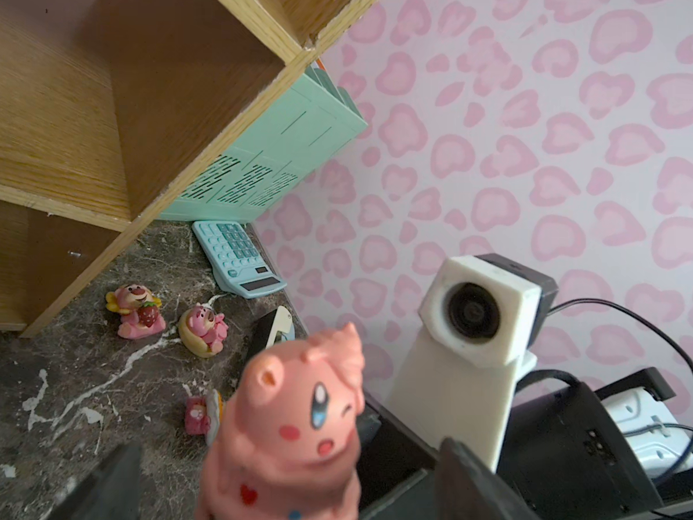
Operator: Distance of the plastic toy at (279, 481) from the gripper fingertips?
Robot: About 10 millimetres.
